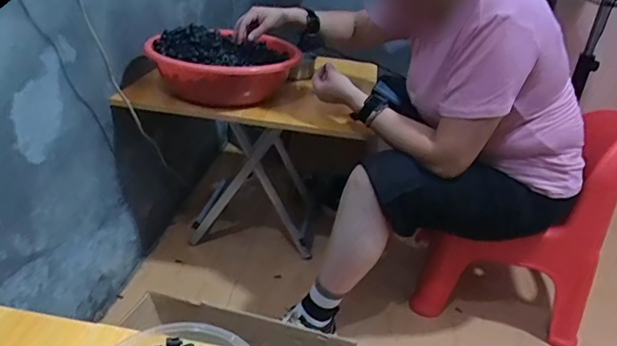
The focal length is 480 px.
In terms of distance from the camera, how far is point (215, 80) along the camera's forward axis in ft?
3.313

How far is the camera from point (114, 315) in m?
1.179

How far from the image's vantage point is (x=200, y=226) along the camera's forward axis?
4.401 ft

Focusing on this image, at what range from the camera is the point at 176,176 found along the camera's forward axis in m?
1.301

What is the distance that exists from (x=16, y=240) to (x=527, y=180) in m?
0.950

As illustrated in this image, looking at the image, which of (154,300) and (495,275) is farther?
(495,275)

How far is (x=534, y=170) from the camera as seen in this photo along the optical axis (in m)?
0.946

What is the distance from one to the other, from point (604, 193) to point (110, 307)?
115.2 centimetres

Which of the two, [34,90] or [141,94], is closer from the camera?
[34,90]

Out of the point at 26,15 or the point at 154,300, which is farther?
the point at 154,300

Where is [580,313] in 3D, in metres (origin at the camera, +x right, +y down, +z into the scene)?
(0.656, 0.339, 1.149)

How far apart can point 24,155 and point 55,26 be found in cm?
23.0

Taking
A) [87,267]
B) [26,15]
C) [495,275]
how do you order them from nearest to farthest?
[26,15]
[87,267]
[495,275]

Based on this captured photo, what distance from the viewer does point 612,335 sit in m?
1.211

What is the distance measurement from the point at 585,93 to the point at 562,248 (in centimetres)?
81.0

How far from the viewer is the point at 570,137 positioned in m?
0.939

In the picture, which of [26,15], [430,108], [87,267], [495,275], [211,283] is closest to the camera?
[26,15]

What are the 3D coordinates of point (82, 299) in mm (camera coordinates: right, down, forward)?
(-476, 266, 1001)

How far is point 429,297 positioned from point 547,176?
2.061ft

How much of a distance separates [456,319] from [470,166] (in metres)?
0.551

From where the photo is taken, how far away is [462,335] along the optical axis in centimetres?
113.8

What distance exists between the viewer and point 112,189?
43.37 inches

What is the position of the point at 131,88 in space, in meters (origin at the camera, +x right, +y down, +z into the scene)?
(-0.418, -0.201, 1.123)
